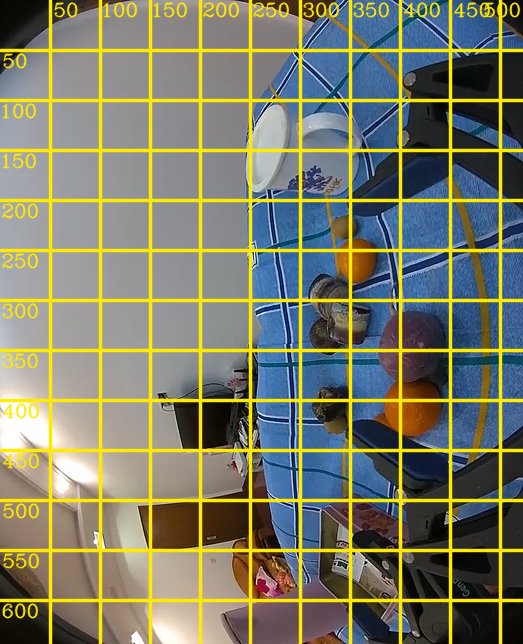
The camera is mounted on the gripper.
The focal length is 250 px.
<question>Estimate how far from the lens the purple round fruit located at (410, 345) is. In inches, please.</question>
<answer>5.5 inches</answer>
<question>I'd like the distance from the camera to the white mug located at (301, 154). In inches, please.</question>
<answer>7.3 inches</answer>
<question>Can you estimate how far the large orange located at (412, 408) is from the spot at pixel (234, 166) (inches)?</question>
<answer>45.5 inches</answer>
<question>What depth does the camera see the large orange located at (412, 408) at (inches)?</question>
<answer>5.9 inches</answer>
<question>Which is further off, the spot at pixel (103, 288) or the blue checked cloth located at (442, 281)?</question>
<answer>The spot at pixel (103, 288)</answer>
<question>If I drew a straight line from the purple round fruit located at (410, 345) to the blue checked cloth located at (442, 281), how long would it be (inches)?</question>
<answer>2.4 inches</answer>
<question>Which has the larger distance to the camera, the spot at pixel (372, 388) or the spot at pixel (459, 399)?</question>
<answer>The spot at pixel (372, 388)</answer>
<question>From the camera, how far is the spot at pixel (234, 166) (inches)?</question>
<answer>38.0 inches</answer>
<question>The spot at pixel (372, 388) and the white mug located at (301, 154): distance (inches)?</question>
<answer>9.1 inches</answer>
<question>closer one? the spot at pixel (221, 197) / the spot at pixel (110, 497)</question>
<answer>The spot at pixel (221, 197)</answer>
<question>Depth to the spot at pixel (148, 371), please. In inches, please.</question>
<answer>57.6 inches</answer>
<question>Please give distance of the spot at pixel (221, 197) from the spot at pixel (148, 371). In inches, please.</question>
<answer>46.1 inches</answer>
